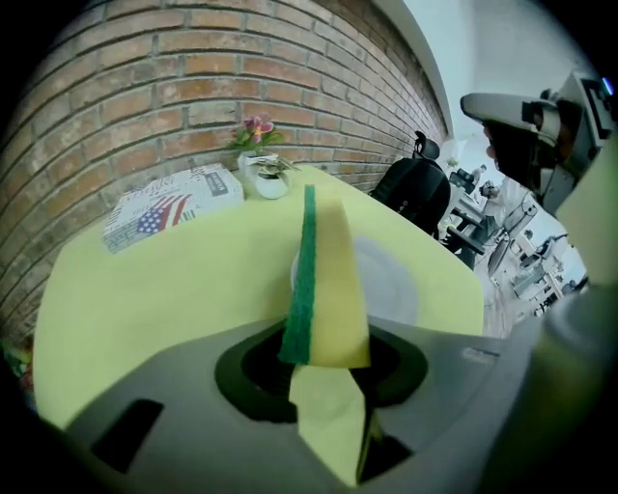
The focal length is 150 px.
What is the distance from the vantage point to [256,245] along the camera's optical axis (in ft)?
0.597

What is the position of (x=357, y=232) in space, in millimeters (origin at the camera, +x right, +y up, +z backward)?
(74, 22, -234)

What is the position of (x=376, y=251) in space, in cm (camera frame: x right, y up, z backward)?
(8.9, -0.9, -19.5)

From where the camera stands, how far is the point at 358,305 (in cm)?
8.4

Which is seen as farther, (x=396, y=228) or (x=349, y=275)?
(x=396, y=228)

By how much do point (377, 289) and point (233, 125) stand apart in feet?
1.443

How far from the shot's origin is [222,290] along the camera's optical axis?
133mm

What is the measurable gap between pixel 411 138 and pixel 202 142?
1.314 m

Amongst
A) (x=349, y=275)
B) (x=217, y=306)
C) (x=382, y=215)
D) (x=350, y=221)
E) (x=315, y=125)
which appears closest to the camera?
(x=349, y=275)

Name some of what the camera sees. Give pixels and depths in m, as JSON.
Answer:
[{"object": "white plate", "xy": [398, 282], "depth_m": 0.164}, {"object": "sponge", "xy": [326, 276], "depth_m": 0.095}]

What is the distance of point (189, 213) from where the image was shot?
18.9 cm

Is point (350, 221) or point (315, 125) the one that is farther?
point (315, 125)

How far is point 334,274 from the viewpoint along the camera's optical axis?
96 millimetres

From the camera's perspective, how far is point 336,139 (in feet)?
1.577

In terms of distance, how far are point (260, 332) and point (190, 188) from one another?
0.261m

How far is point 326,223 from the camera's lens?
12.0cm

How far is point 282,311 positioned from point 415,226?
12.48 inches

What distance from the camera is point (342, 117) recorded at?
424mm
